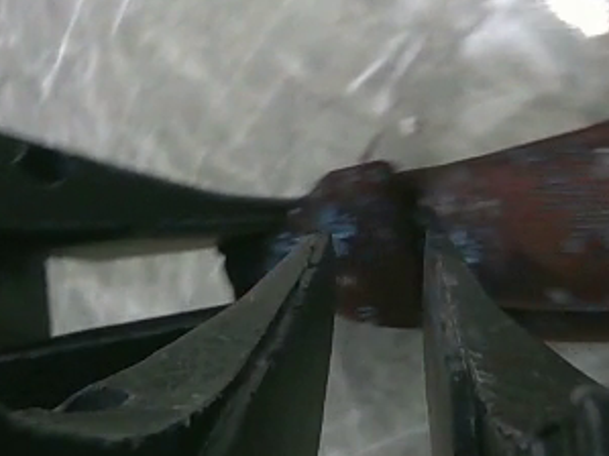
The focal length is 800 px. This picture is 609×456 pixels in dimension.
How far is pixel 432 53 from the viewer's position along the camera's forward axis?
17.6 centimetres

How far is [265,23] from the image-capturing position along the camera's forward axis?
0.23 m

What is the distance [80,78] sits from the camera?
0.34 meters

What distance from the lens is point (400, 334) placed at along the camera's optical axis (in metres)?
0.20

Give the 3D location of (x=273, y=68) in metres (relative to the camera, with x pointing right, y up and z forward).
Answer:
(-0.008, 0.046, 0.228)

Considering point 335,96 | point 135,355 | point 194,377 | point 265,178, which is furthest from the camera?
point 265,178

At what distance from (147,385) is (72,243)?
0.266 ft

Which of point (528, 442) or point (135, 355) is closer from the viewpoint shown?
point (528, 442)

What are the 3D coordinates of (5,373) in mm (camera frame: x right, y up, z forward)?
(-49, -24, 142)

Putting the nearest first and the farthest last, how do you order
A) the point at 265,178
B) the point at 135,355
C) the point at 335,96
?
the point at 135,355 < the point at 335,96 < the point at 265,178

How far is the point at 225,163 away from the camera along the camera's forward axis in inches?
10.18

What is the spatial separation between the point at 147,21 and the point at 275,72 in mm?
80

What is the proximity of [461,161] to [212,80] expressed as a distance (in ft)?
0.38

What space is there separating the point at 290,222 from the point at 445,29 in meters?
0.06

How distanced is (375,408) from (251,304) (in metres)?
0.12

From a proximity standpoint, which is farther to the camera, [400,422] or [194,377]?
[400,422]

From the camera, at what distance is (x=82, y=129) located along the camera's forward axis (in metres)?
0.35

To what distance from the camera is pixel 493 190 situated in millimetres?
152

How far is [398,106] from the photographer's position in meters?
0.19

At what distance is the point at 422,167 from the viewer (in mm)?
177

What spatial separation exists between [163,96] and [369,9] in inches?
4.55

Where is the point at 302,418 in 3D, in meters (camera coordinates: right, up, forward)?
(0.000, -0.028, 0.121)

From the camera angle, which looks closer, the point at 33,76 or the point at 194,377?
the point at 194,377
